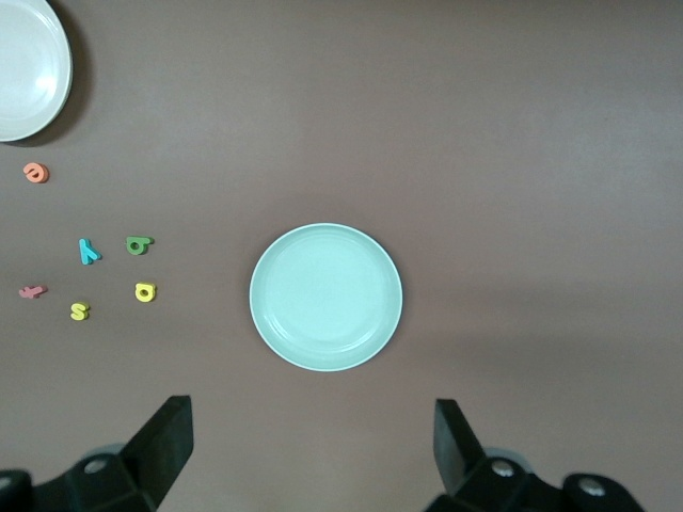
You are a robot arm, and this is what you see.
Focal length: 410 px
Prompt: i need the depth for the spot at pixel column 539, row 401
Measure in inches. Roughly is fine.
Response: 23 in

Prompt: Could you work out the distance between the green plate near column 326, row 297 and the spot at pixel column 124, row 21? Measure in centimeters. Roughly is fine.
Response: 43 cm

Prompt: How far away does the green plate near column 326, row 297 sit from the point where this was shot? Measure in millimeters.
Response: 555 mm

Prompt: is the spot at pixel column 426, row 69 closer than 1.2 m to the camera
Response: yes

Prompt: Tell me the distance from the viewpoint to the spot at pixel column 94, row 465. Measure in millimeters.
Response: 105 mm

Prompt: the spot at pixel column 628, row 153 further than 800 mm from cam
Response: no

